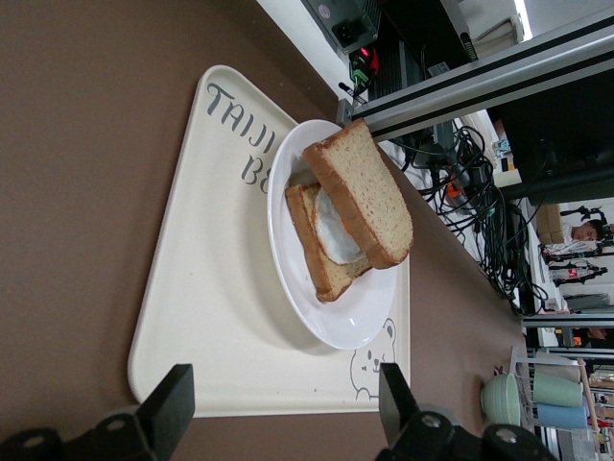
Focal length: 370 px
To aim at the egg slice located at (x=340, y=247), where should the TCP go, across and up or down? Round it.
Answer: 4 cm to the right, 3 cm up.
fingertips to the plate located at (x=348, y=322) under 10 cm?
Answer: No.
